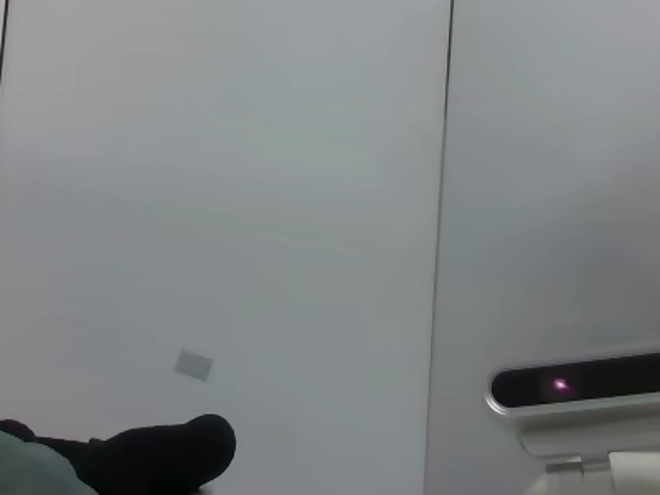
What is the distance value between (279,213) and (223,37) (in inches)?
6.67

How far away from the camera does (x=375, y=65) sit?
91.7cm

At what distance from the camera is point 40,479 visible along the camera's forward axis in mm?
395

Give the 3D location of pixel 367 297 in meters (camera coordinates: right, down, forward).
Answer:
(0.033, 0.045, 0.903)

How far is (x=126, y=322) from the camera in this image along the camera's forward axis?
88.6 cm

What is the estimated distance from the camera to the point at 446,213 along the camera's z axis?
1504 mm

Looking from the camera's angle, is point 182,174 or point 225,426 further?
point 182,174

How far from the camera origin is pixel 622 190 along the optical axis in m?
1.496

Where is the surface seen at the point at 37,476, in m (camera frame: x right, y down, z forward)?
(-0.116, 0.091, 0.395)

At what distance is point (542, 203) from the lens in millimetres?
1495

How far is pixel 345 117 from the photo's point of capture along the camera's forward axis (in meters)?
0.912

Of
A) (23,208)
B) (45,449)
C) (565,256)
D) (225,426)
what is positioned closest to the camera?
(45,449)

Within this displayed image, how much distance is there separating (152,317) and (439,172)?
0.950 ft

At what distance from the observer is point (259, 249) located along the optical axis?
2.948ft

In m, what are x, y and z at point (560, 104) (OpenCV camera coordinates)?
(0.337, -0.210, 1.515)

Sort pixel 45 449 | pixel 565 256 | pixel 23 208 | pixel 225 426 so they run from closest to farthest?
pixel 45 449, pixel 225 426, pixel 23 208, pixel 565 256

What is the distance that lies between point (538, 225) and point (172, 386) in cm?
76.5

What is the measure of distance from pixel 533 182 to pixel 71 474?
46.25 inches

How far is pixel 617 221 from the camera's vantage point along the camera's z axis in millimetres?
1490

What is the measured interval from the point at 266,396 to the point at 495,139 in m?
0.752

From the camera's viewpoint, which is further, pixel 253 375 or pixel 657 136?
pixel 657 136

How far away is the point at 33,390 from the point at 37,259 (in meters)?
0.116

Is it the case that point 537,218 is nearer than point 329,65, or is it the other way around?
point 329,65
